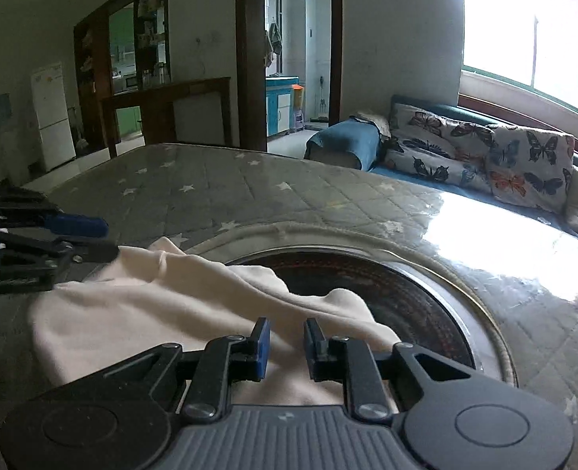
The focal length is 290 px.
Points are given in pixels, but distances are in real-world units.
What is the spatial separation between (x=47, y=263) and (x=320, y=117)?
438.2 cm

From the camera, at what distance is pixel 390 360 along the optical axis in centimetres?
8.3

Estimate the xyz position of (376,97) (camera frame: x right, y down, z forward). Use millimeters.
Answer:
(557, -889, 1690)

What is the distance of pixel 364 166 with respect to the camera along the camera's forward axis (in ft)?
3.995

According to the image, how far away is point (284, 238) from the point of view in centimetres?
29.4

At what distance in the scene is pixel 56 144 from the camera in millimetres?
2753

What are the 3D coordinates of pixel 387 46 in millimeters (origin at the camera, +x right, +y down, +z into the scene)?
(611, -1195, 1496)

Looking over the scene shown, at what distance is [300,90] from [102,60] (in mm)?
2730

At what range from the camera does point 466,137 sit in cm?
131.0

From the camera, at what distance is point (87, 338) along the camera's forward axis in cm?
12.5

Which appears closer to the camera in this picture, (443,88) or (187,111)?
(443,88)

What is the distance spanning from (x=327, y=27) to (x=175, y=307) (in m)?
4.422

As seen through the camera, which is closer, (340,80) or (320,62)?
(340,80)

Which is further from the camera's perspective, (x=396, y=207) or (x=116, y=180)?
(x=116, y=180)

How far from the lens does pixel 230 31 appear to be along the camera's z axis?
189.8cm

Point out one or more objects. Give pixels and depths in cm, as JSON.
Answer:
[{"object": "beige cloth", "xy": [175, 300], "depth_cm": 15.6}]

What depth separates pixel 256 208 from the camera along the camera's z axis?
34.5cm

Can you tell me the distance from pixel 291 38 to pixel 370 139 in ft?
10.364
